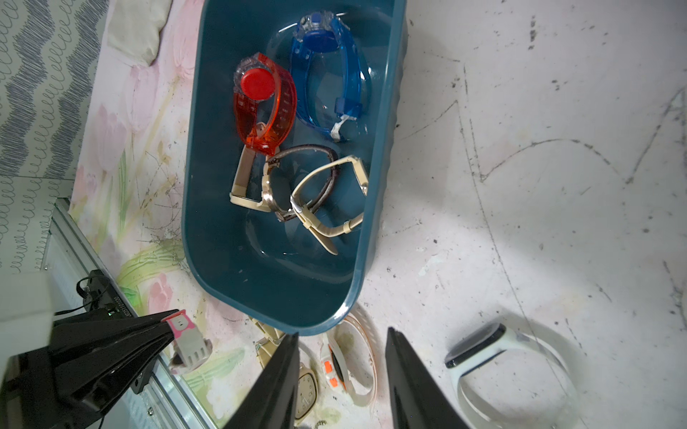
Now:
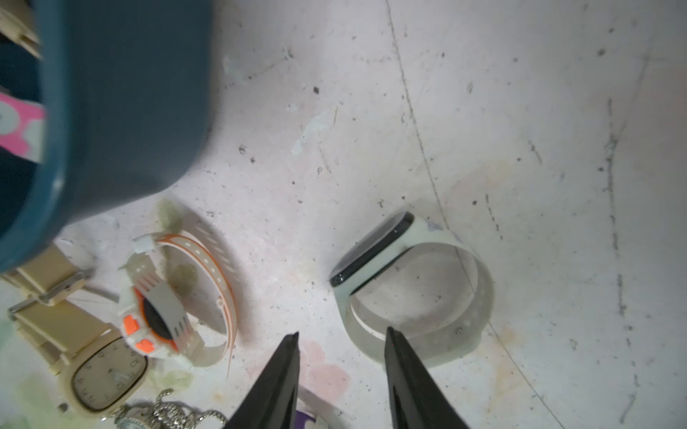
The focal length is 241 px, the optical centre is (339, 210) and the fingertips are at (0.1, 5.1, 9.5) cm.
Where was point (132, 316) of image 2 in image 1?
[329, 362]
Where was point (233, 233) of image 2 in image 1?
[378, 318]
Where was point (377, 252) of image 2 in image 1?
[479, 349]
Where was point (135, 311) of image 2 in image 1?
[330, 359]
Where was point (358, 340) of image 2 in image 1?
[467, 415]
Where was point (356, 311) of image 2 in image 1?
[464, 391]
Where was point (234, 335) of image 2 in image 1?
[376, 389]
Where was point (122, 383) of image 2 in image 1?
[305, 405]
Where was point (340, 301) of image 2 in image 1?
[452, 380]
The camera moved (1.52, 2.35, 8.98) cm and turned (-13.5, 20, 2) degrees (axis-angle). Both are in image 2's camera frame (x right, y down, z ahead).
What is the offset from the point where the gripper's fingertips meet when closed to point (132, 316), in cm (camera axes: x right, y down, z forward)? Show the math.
Match in image 1: (329, 362)
Lens distortion: small
With the camera's turn undone = (329, 362) rotated by (13.5, -20, -2) degrees = (250, 301)
Shift in x = 250 - 132 = 118 px
Pixels from centre = 250 - 339 = -89 px
Depth = (focal length × move right - pixels from centre × move ahead) / shift = (241 × 1.52 - (-89) × 8.98) / 118 = (366.32 - (-799.22)) / 118 = 1165.54 / 118 = 9.9 cm
Right of the camera ≈ -8.6 cm
Down from the camera ≈ 4.1 cm
Offset = (right, down, depth) - fingertips = (-8.6, 4.1, 9.9) - (0.1, 5.1, 9.5) = (-8.7, -1.0, 0.4) cm
Would closing now pinch that exact spot? no
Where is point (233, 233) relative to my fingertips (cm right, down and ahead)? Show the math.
Match in image 1: (378, 318)
Lens distortion: small
With the camera's turn undone = (378, 318) rotated by (13.5, -20, -2) degrees = (295, 255)
Shift in x = 295 - 233 = 62 px
Pixels from centre = 295 - 339 = -44 px
Depth = (focal length × move right - pixels from centre × move ahead) / shift = (241 × 1.52 - (-44) × 8.98) / 62 = (366.32 - (-395.12)) / 62 = 761.44 / 62 = 12.3 cm
Right of the camera = (x - centre x) × depth / focal length = (233 - 339) × 12.3 / 241 = -5.4 cm
Down from the camera = (y - centre y) × depth / focal length = (233 - 210) × 12.3 / 241 = 1.2 cm
Offset = (right, down, depth) - fingertips = (-5.4, 1.2, 12.3) - (0.1, 5.1, 9.5) = (-5.5, -3.9, 2.8) cm
Would closing now pinch that exact spot? no
